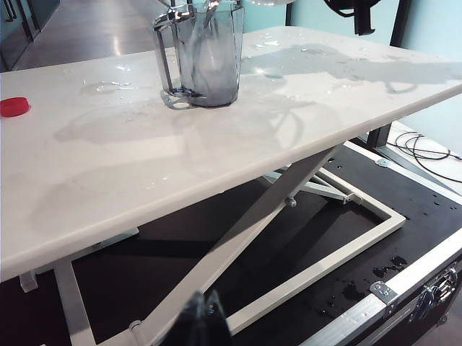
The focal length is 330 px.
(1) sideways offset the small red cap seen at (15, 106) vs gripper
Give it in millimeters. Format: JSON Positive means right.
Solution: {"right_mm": -254}
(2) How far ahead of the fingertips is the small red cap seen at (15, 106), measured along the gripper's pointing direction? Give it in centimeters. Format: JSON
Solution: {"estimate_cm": 30.9}
